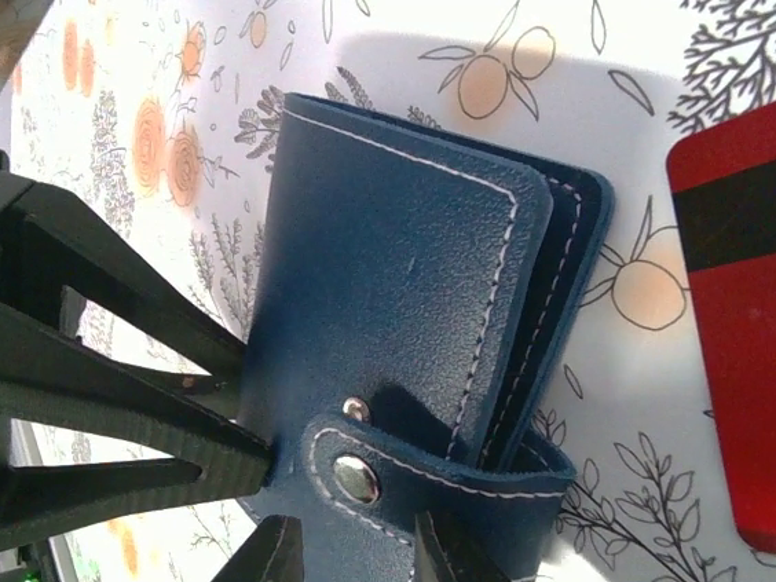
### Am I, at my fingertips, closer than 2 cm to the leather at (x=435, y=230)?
nope

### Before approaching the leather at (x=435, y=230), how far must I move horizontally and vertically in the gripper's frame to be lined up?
1.0 cm right / 4.7 cm up

